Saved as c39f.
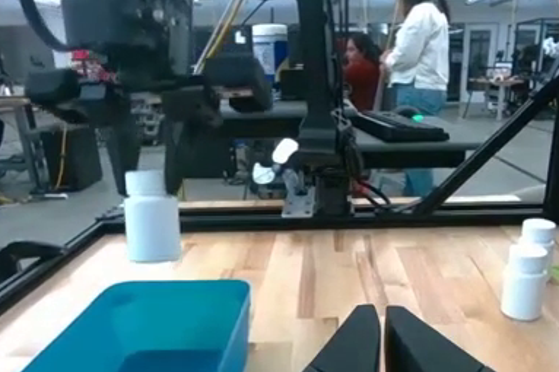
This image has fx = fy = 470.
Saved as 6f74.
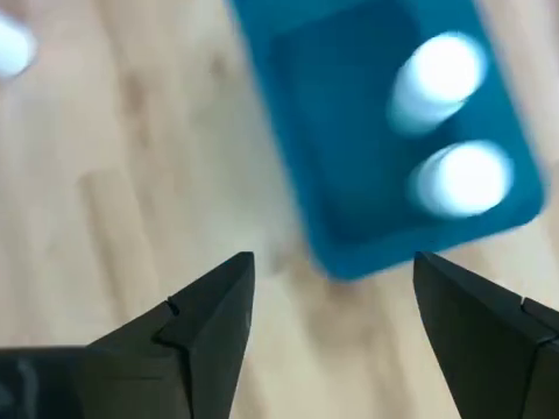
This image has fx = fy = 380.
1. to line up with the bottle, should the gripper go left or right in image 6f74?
right
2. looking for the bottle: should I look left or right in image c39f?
left
